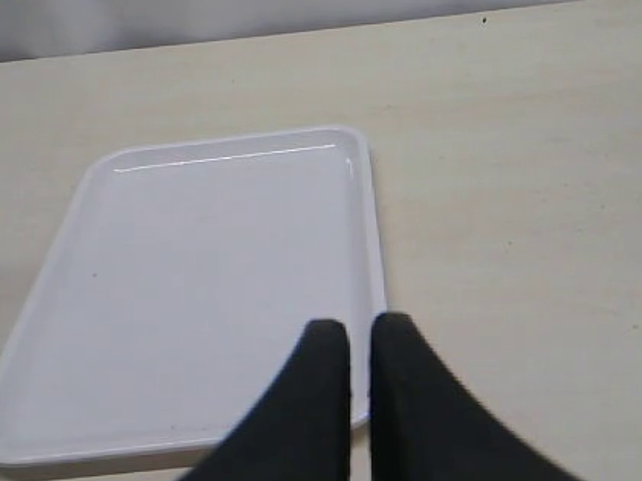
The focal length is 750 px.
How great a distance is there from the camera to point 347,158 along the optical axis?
0.50 m

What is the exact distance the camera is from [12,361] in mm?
377

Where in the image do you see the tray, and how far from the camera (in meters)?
[194, 289], 0.409 meters

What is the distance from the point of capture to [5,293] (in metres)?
0.43

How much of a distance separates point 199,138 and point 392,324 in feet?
1.50

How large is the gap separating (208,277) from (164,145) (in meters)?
0.15

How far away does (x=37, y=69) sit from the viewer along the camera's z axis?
709 mm

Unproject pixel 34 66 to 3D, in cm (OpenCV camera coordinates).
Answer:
(-27.3, -16.7, 71.7)

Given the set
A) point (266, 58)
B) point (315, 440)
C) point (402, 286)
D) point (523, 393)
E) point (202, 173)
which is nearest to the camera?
point (315, 440)

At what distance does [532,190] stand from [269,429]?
0.39 meters

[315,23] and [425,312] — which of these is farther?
[315,23]

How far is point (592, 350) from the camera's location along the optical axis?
13.31 inches

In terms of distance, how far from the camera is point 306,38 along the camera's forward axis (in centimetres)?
68.4

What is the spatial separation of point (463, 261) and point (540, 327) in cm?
5.9

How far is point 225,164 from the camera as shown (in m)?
0.51

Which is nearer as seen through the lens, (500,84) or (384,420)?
(384,420)

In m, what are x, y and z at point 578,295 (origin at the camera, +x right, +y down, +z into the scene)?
(0.124, 0.026, 0.366)

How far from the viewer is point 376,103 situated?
558mm
